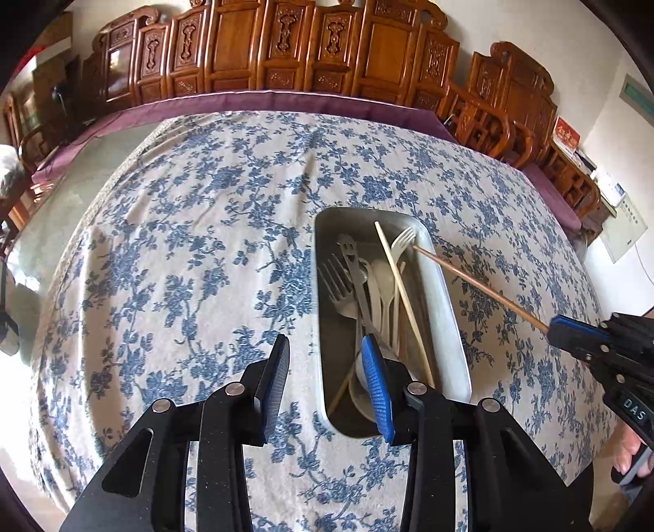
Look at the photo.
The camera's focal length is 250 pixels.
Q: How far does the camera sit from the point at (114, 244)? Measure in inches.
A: 9.6 inches
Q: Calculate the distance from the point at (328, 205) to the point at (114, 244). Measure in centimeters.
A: 30.2 centimeters
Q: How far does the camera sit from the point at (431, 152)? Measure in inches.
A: 18.7 inches
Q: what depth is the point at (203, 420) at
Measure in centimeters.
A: 6.1 centimeters
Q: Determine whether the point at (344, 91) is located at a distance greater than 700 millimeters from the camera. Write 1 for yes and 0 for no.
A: 1
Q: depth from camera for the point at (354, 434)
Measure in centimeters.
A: 14.2 centimeters
